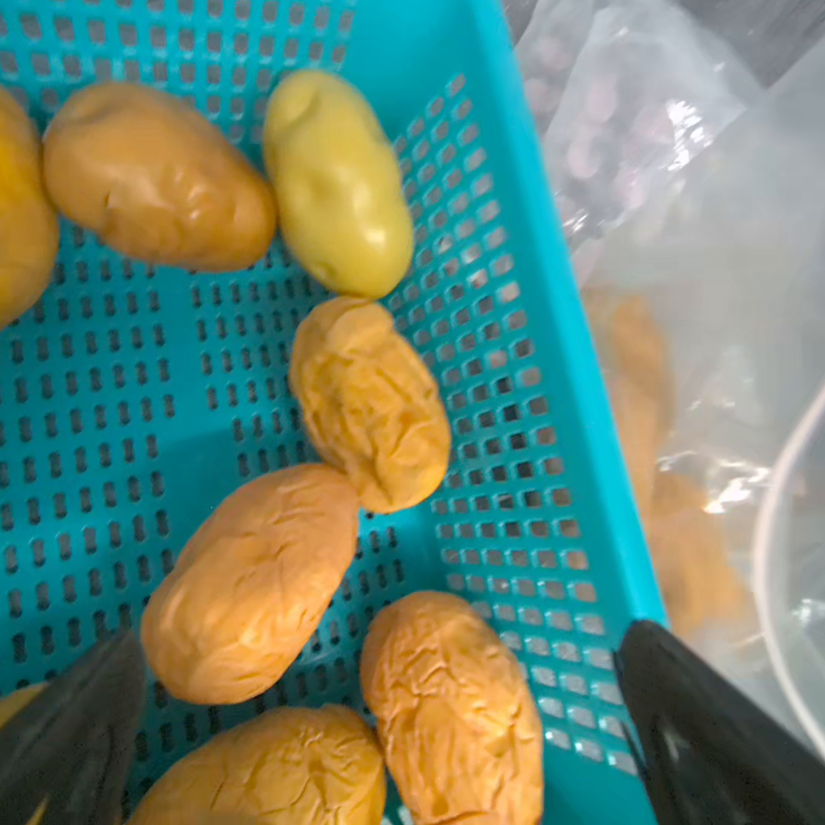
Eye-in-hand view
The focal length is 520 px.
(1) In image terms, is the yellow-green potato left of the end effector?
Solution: Yes
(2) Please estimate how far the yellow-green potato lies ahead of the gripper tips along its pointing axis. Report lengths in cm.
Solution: 15.8
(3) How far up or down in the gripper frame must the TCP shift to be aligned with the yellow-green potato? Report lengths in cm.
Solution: up 5.7
